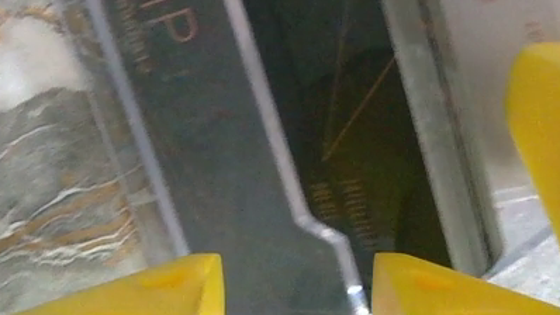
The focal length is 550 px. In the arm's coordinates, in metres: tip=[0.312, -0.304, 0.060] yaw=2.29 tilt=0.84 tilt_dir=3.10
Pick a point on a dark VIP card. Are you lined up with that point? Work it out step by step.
Dark VIP card: pixel (185, 104)
Where the gripper would land if lowered straight down: (233, 264)
Gap right in the picture: about -0.010 m
Gap up in the picture: about 0.031 m
Picture right, in the arm's axes = (cos(yaw), sin(yaw)) = (cos(2.29), sin(2.29)) = (-0.659, 0.752)
Picture up, in the arm's axes = (-sin(yaw), cos(yaw)) = (-0.752, -0.659)
Move = gap right * picture right + gap up * picture up = -0.010 * (-0.659, 0.752) + 0.031 * (-0.752, -0.659) = (-0.017, -0.028) m
Goal = tip + move = (0.312, -0.304) + (-0.017, -0.028) = (0.295, -0.332) m
Distance to move = sqrt((-0.017)^2 + (-0.028)^2) = 0.033 m
Lined up (within 0.02 m)? 0.033 >= 0.02, so no
